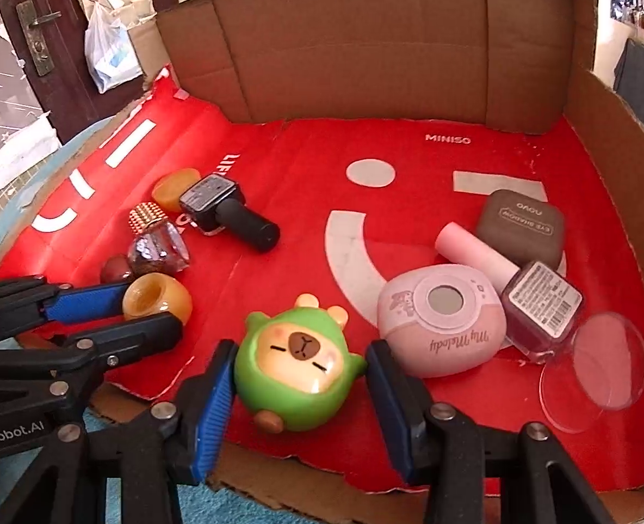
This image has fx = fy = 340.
The depth of point <545, 85> is 18 cm.
From point <223, 314> to point <235, 0> it is 24 cm.
Looking at point <223, 314> and point <407, 132>, what sits nearer the lens is point <223, 314>.
The distance separating point <370, 13> and point <329, 169> is roughly 12 cm.
